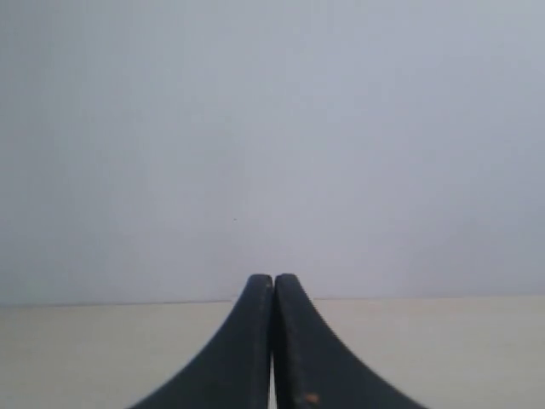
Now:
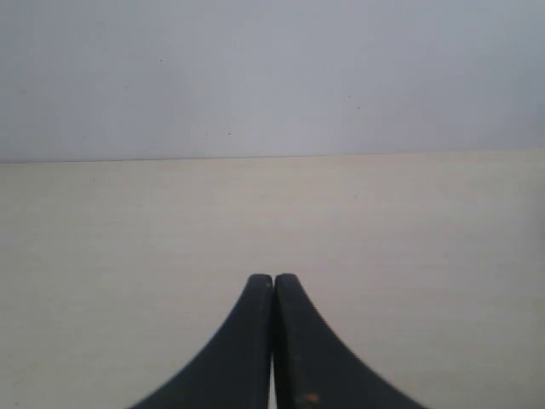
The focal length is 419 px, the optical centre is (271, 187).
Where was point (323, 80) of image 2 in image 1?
[387, 233]
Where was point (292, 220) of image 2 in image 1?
hidden
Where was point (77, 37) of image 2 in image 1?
[171, 207]
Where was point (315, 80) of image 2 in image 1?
[379, 233]
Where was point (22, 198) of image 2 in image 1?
[122, 348]
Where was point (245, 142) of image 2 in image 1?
[316, 285]
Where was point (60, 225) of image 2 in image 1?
[157, 383]
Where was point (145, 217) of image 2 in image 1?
hidden
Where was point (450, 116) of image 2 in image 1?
[517, 262]
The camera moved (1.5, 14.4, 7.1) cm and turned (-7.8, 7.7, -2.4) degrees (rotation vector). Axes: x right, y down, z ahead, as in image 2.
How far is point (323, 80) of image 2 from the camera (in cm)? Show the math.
Same point in image 1: (387, 233)
Lens distortion: small
Without the rotation = (387, 233) rotated by (7.8, -7.7, 2.4) degrees = (327, 179)
Disparity in y = 179 − 80 = 99 px
Pixels from centre = 179 − 187 = -8 px
Depth = (focal length × move down − pixels from centre × move ahead) / disparity = (419 × 14.4 − (-8) × 7.1) / 99 = (6033.6 − (-56.8)) / 99 = 6090.4 / 99 = 61.5 cm
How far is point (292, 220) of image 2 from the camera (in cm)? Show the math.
Same point in image 1: hidden, so can't triangulate
Estimated depth ≈ 52.6 cm
